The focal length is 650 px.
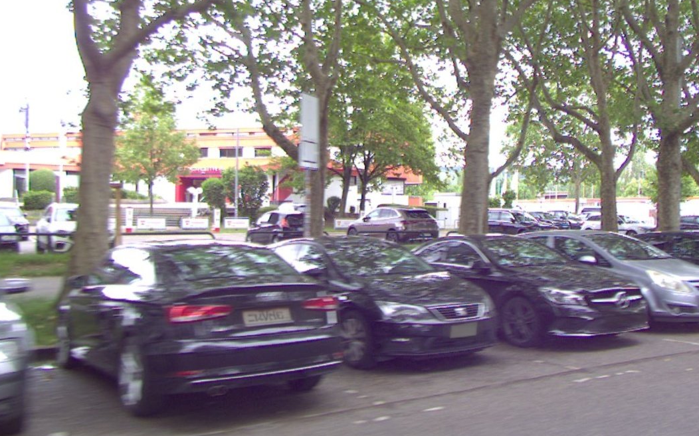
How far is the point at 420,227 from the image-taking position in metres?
25.6

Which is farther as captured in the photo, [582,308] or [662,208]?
[662,208]

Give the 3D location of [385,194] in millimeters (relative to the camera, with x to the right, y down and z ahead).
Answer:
(3266, -2042, 59514)

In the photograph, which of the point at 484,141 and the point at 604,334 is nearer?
the point at 604,334

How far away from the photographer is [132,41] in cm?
941

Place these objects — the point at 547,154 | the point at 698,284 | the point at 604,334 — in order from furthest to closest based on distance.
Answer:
the point at 547,154 > the point at 698,284 > the point at 604,334

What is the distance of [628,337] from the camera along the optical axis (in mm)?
8584

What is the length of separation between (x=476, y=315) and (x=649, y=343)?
2582 mm

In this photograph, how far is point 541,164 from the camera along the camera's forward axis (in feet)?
191

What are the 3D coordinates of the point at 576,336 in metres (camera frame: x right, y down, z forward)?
(2.97, 1.49, 8.61)

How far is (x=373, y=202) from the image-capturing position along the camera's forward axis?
5318cm

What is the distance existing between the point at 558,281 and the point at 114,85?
7.04 metres

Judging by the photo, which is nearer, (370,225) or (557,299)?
(557,299)

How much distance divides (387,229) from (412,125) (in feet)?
51.5

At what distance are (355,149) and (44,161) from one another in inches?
1034

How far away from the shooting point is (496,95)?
31612 millimetres

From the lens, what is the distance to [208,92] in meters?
24.8

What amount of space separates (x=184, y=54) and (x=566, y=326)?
2121 centimetres

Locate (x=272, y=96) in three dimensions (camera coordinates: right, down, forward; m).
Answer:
(-3.21, -4.85, 27.10)

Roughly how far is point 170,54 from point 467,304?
1875 centimetres

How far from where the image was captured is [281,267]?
5252 millimetres

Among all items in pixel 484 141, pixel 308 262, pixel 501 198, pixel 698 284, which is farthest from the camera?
pixel 501 198

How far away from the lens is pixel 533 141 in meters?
55.9
